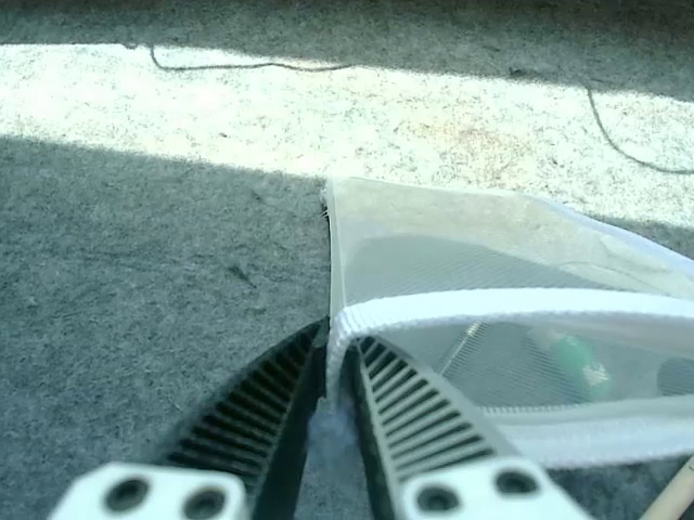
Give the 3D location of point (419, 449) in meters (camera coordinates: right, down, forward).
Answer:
(0.013, 0.034, 0.088)

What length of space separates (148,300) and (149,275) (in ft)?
0.051

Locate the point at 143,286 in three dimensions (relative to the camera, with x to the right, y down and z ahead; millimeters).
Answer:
(-120, 16, 291)

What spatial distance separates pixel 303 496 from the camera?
10.02 inches

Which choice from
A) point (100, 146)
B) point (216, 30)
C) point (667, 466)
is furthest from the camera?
point (216, 30)

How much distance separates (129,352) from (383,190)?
17.8 cm

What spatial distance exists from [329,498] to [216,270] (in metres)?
0.142

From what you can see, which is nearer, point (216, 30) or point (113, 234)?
point (113, 234)

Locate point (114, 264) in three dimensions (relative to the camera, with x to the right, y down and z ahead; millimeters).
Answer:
(-140, 3, 295)

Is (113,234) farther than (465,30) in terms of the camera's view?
No

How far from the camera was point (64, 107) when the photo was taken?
33.3 centimetres

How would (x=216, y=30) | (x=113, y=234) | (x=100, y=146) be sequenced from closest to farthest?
1. (x=113, y=234)
2. (x=100, y=146)
3. (x=216, y=30)

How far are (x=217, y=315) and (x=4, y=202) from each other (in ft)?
0.515

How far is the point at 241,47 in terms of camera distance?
0.353 meters

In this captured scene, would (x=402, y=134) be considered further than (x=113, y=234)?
Yes

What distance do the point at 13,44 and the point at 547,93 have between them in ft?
1.255

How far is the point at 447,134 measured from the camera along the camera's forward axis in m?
0.331

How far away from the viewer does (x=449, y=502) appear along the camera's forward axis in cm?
7.4

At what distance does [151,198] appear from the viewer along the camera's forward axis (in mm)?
310

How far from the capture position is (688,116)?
34.1 centimetres

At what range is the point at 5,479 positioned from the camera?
25.3cm

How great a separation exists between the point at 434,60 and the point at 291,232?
0.547ft

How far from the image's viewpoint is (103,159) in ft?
1.048
